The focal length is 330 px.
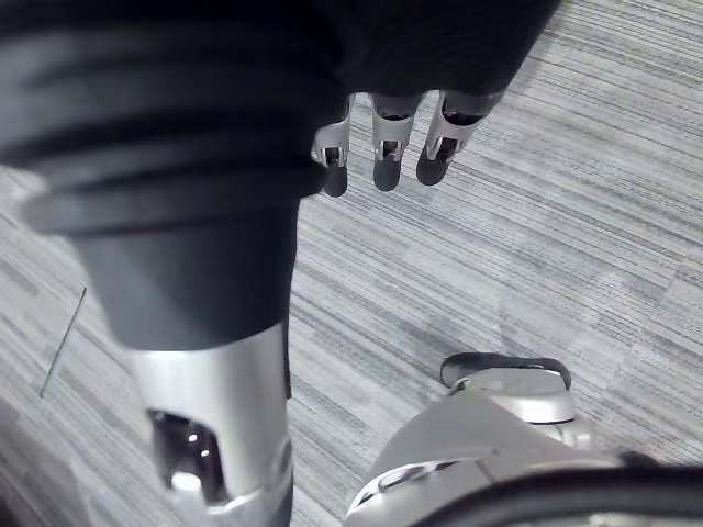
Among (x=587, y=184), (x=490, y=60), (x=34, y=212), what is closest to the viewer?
(x=34, y=212)

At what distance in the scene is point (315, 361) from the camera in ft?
2.037

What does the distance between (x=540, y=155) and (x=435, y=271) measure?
0.244 metres

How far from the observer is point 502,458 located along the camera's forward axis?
97 mm

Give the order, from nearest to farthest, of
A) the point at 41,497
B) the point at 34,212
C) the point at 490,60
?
1. the point at 34,212
2. the point at 490,60
3. the point at 41,497

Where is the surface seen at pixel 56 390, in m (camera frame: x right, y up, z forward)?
(-0.769, -0.308, 0.884)

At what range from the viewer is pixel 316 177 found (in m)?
0.063

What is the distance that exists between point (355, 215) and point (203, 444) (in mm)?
571

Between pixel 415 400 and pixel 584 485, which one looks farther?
pixel 415 400

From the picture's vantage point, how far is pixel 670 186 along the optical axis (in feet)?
1.535

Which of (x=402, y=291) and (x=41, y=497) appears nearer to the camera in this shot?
(x=402, y=291)

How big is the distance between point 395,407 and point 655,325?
0.403 meters

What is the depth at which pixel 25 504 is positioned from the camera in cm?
89.0

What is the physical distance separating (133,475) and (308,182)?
960 mm

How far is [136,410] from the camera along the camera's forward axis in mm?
762

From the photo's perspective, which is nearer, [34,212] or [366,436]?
[34,212]

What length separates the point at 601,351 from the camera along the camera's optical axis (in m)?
0.490

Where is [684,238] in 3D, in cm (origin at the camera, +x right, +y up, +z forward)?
(48.7, 5.3, 46.1)

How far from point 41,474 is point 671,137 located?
1550 mm

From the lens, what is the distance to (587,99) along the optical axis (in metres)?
0.506

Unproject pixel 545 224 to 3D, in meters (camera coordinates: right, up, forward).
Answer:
(0.318, 0.081, 0.518)

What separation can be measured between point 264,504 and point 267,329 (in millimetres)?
39

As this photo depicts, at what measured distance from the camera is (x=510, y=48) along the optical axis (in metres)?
0.075
